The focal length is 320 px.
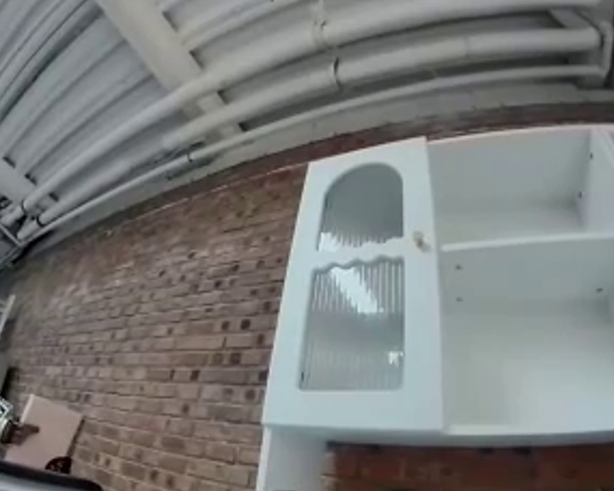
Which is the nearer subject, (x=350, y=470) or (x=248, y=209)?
(x=350, y=470)

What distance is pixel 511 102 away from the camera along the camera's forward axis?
4.024ft

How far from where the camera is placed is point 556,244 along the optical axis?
47.9cm

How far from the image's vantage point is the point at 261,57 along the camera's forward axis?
1240mm

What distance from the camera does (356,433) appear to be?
18.66 inches

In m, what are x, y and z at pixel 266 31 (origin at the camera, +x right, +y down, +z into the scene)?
(-0.207, -1.039, 1.511)

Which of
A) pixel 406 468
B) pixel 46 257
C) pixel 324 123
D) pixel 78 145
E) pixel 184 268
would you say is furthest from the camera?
pixel 46 257

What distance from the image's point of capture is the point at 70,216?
205.3 centimetres

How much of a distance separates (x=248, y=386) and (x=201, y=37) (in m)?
1.643

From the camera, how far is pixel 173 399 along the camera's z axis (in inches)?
38.87

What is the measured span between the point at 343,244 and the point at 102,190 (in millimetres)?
1909

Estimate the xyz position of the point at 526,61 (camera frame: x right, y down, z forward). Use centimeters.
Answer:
(81.9, -76.7, 108.1)

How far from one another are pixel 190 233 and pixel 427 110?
118.4cm

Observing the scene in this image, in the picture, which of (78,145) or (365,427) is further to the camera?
(78,145)

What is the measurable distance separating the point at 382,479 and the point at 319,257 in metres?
0.525

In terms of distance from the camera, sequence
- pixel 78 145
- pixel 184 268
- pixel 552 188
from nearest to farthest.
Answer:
pixel 552 188 → pixel 184 268 → pixel 78 145

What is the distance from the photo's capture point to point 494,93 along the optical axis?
1.237 meters

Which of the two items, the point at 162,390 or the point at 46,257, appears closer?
the point at 162,390

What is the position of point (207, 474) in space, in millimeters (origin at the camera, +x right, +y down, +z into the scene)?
(-307, 645, 773)

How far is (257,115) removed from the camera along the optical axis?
145.6 cm

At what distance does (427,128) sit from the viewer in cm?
130.7

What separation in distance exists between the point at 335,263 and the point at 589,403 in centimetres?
60.3

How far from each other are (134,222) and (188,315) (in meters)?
0.976
